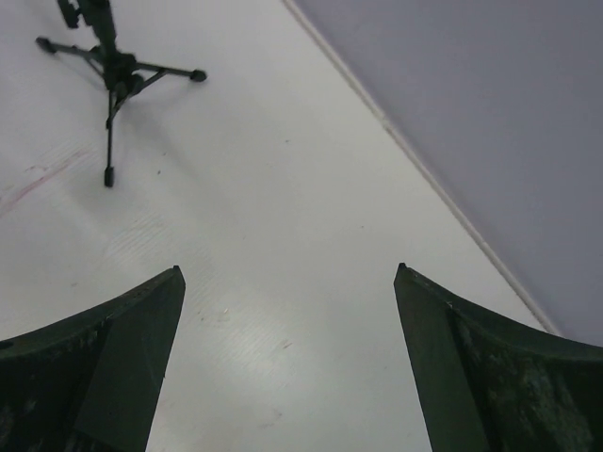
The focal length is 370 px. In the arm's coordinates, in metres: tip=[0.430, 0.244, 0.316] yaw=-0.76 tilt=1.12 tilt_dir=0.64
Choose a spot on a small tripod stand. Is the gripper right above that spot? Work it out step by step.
Small tripod stand: at (124, 84)
Spot straight below the gripper: (210, 298)
Error right in the picture ≈ -0.100 m
Error up in the picture ≈ 0.206 m
Picture right, in the arm's axes = (cos(yaw), sin(yaw)) = (cos(-0.76), sin(-0.76)) = (0.725, -0.689)
Picture up, in the arm's axes = (-sin(yaw), cos(yaw)) = (0.689, 0.725)
Move = error right × picture right + error up × picture up = -0.100 × (0.725, -0.689) + 0.206 × (0.689, 0.725) = (0.069, 0.218) m
Target = tip + move = (0.430, 0.244) + (0.069, 0.218) = (0.499, 0.462) m
Distance to move = √(0.069² + 0.218²) = 0.229 m
Lined up (within 0.02 m)? 0.229 ≥ 0.02, so no
